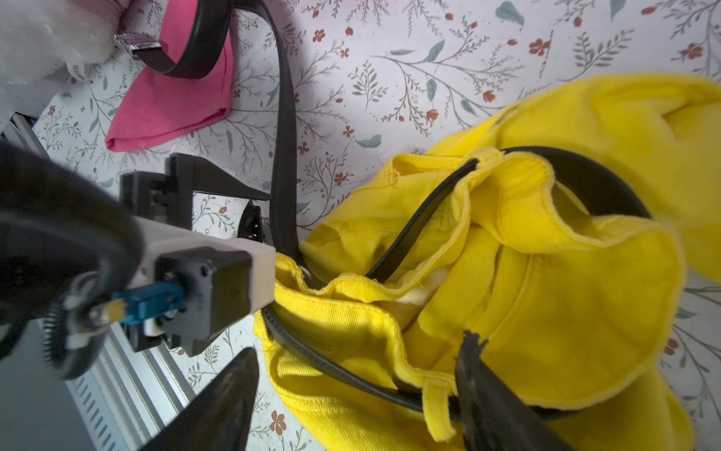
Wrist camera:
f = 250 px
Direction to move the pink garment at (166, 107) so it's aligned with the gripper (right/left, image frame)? right
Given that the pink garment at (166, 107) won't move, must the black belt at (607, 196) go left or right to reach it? left
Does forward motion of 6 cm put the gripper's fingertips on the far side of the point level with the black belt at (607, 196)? no
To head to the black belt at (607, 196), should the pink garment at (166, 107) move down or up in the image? down
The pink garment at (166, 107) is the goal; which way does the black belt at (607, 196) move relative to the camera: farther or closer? farther
